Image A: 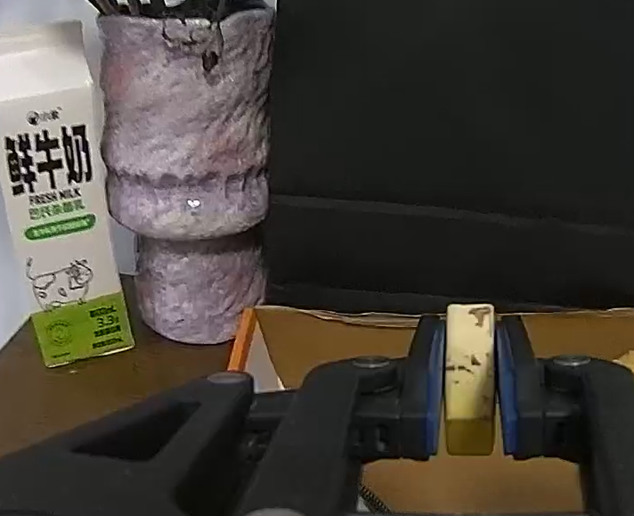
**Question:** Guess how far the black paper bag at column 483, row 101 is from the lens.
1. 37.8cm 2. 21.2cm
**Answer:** 1

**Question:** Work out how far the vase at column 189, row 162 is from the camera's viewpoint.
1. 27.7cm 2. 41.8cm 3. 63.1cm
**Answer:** 2

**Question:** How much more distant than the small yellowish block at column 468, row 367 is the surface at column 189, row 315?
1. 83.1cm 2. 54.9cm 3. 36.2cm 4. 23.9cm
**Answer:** 3

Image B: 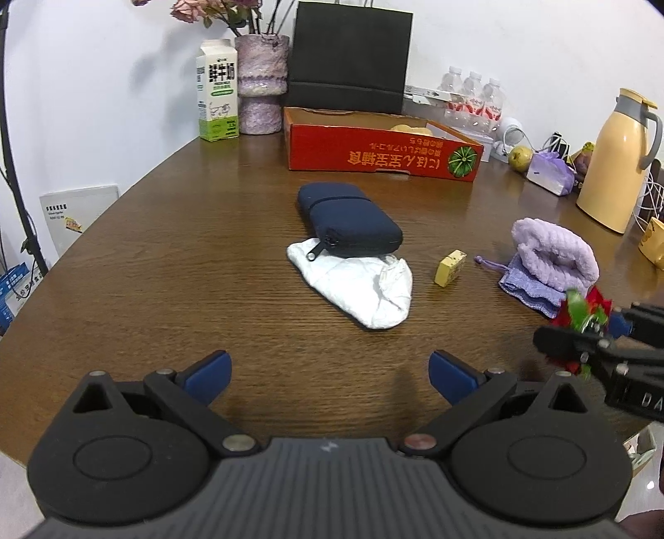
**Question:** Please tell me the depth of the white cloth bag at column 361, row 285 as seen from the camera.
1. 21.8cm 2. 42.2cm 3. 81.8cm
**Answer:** 1

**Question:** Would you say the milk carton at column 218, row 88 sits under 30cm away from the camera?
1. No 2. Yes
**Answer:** 1

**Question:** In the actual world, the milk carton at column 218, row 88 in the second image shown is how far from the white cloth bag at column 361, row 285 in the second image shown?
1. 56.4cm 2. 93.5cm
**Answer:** 1

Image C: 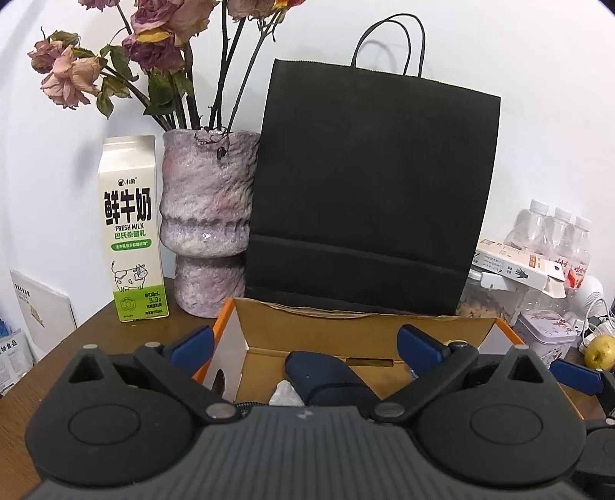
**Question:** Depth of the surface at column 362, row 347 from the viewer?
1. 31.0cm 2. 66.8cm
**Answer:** 1

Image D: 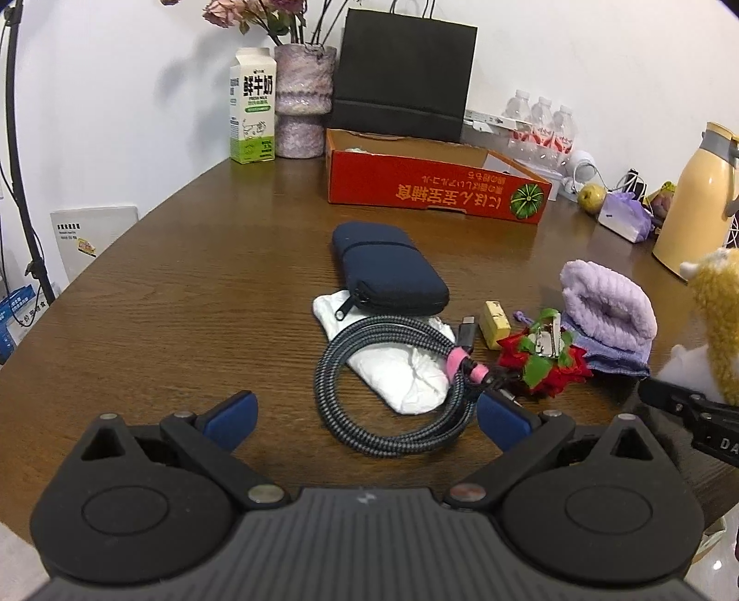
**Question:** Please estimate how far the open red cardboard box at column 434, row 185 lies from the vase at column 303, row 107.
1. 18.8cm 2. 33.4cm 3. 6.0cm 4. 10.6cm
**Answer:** 2

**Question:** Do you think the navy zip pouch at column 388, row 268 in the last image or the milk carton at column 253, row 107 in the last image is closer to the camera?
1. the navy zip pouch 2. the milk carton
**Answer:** 1

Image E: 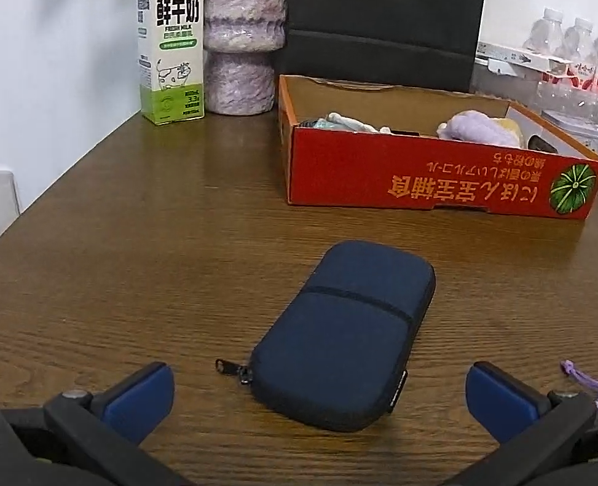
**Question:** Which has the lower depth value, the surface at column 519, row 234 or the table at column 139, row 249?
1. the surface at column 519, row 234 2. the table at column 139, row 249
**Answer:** 2

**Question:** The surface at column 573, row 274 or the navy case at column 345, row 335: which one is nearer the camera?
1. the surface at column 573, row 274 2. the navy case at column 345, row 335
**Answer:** 2

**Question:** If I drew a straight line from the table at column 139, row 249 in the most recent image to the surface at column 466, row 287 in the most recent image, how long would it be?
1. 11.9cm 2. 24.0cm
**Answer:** 2

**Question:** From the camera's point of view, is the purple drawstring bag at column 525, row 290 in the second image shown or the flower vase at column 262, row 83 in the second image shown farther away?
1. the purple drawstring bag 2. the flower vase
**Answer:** 2

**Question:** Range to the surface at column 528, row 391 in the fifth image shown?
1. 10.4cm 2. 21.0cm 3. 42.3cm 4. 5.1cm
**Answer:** 1

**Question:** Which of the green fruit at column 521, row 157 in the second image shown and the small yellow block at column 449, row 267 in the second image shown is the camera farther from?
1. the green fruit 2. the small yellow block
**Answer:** 1

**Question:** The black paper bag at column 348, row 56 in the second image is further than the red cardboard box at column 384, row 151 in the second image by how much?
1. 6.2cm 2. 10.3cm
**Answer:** 2

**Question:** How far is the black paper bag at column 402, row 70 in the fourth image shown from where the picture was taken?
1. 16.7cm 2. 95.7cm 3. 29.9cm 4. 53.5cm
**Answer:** 4

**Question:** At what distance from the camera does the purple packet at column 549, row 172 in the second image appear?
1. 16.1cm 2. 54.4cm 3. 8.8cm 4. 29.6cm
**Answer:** 2

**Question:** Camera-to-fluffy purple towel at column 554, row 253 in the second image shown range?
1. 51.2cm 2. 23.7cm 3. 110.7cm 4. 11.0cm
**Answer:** 2

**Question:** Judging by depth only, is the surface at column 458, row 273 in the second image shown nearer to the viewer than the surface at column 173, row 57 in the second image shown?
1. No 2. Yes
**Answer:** 2

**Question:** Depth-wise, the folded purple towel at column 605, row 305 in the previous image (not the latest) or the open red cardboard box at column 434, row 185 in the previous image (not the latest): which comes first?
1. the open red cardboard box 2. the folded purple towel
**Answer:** 2

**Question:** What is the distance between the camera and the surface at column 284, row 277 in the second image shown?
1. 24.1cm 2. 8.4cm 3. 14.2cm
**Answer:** 1

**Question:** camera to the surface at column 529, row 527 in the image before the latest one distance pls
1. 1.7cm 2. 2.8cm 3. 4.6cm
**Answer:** 3

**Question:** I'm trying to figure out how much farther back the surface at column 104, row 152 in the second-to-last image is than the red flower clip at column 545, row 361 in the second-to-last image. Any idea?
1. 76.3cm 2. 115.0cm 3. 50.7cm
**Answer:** 3

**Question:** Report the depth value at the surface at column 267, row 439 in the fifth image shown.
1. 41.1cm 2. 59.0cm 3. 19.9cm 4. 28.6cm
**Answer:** 3

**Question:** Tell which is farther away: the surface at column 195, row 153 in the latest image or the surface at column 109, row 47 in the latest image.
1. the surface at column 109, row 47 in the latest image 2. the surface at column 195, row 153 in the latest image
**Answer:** 1

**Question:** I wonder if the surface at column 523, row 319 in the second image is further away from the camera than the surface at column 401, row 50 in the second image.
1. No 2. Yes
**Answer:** 1

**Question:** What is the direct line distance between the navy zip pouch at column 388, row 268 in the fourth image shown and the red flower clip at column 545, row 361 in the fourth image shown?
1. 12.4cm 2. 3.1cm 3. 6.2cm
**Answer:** 1

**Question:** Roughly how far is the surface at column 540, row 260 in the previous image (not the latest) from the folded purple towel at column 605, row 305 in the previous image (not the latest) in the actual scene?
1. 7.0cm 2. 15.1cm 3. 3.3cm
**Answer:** 2

